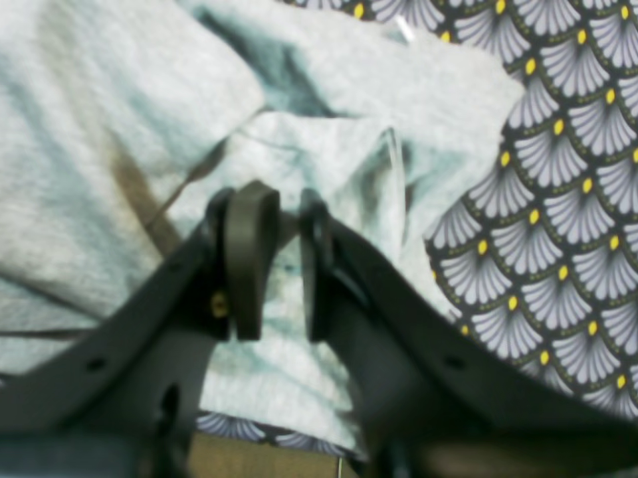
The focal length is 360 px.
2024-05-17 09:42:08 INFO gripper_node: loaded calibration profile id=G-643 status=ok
Tell me how far into the scene point (151, 81) sits, measured from the camera. Tell me briefly. -> About 5.0 in.
What's the distance from my viewpoint to the spot at (20, 133)? Tell me briefly. -> 4.9 in.
What's the length of the vector from the spot at (20, 133) to point (151, 81)? Tell me briefly. -> 2.1 in
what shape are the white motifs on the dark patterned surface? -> They're fan-shaped, like little scallops.
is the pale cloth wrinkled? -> Yes, it's creased and folded.
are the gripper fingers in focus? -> No, the dark fingers in the foreground are blurry.
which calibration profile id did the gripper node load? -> It loaded calibration profile G-643.
